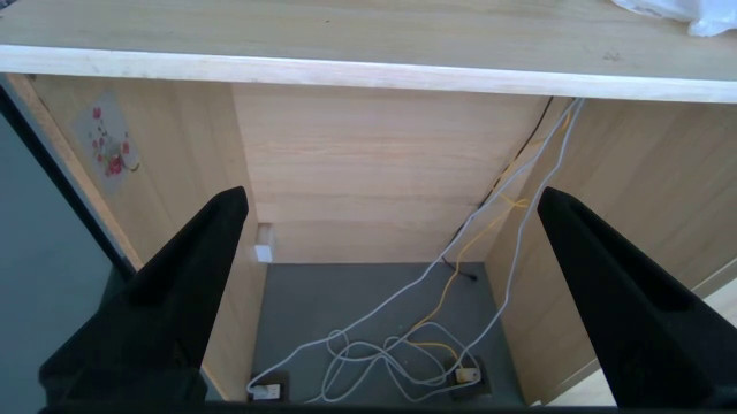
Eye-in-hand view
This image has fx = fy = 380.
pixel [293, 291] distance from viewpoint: 121.6 cm.
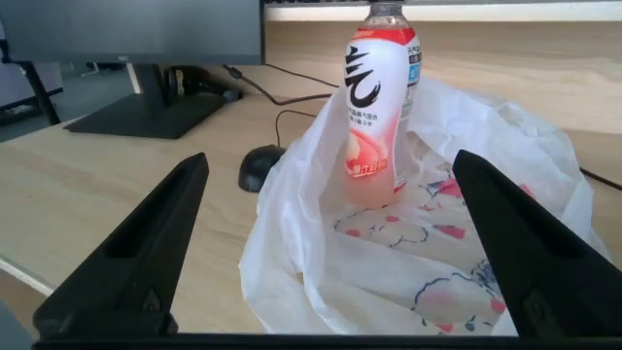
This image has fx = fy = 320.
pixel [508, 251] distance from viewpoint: 8.8 cm.
